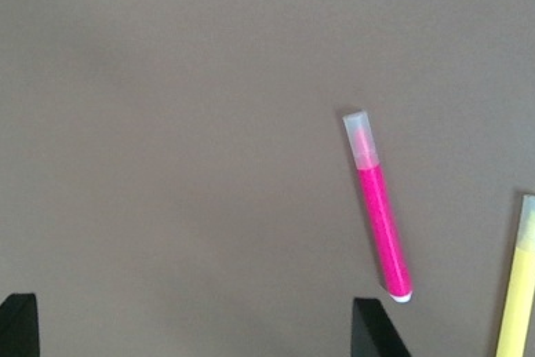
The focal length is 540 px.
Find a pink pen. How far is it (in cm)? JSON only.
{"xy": [377, 200], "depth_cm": 35.2}
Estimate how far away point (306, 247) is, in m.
0.369
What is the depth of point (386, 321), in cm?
13.3
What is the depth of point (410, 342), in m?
0.373
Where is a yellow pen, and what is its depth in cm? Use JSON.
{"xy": [532, 217], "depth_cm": 34.5}
